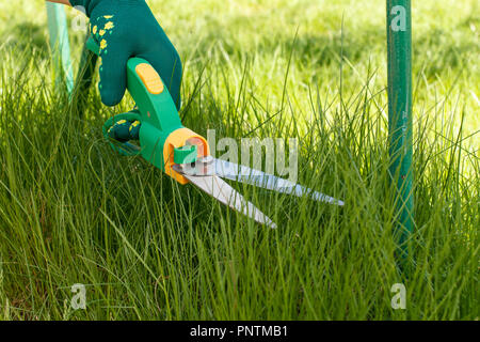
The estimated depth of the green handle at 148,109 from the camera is 0.930 m.
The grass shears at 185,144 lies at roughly 0.899 m from the camera.
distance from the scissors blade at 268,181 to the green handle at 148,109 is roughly 0.143 m
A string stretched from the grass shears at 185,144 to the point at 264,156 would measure 0.179 m.
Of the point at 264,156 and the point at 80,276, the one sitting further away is the point at 264,156.
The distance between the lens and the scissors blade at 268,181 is 0.937 m.
